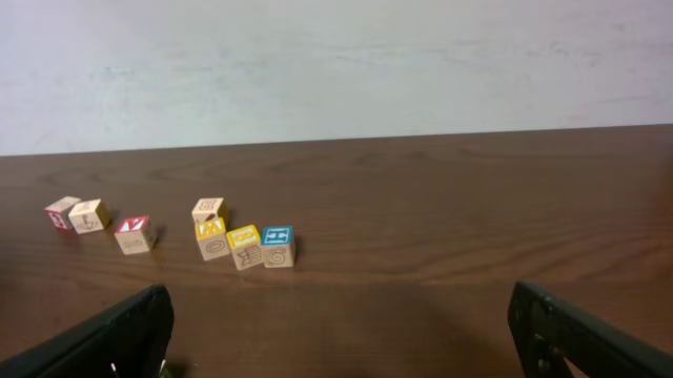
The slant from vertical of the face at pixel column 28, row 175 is 90 deg.
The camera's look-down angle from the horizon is 32 deg.
